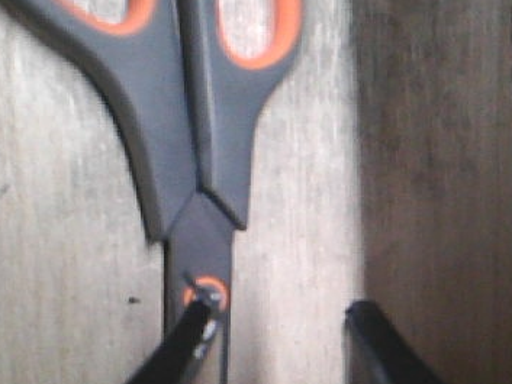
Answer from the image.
How much should the hand move in the plane perpendicular to the gripper's axis to point right at the scissors? A rough figure will do. Answer in a sentence. In the plane normal to the approach direction, the tool must move to align with the scissors by 1 inch left and 1 inch up.
Along the viewing direction, how far away is the scissors? A rough figure will do. Answer in a sentence. Seen from the camera, the scissors lie at a depth of 7 inches.
